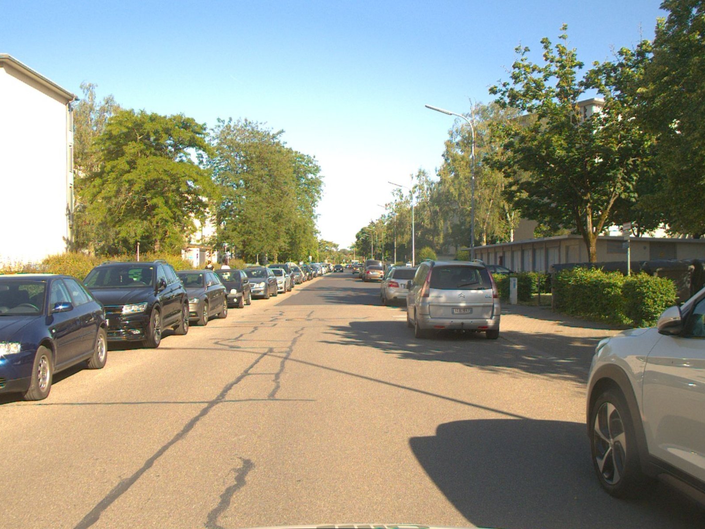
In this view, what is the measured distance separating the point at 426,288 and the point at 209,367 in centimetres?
583

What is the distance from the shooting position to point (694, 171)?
19985 millimetres

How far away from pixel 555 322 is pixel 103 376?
38.6 feet

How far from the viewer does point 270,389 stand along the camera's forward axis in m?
8.52

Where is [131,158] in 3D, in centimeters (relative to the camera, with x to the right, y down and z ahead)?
(-1297, -591, 4150)

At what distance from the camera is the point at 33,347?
7.91m

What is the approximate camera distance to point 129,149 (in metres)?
41.4

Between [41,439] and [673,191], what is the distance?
18.2 metres

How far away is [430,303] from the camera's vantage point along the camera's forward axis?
14.7 metres

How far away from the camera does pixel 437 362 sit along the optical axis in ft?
37.3

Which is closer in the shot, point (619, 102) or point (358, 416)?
point (358, 416)

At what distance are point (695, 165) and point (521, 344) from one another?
9.25 metres

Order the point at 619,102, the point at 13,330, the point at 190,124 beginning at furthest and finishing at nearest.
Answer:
the point at 190,124, the point at 619,102, the point at 13,330

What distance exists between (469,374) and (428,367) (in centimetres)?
90

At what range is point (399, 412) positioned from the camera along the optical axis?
7310mm

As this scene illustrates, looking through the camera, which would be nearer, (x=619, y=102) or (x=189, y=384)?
(x=189, y=384)

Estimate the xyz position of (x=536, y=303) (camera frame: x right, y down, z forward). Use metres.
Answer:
(6.60, 1.34, 25.68)

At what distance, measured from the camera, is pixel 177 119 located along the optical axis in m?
43.0

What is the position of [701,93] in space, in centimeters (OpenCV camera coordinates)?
(848, -397, 1750)

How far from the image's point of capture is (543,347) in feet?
44.2

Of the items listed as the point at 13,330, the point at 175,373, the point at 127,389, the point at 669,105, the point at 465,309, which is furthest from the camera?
the point at 669,105

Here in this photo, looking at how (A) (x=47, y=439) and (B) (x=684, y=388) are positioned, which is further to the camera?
(A) (x=47, y=439)

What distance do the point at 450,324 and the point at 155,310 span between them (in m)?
5.89
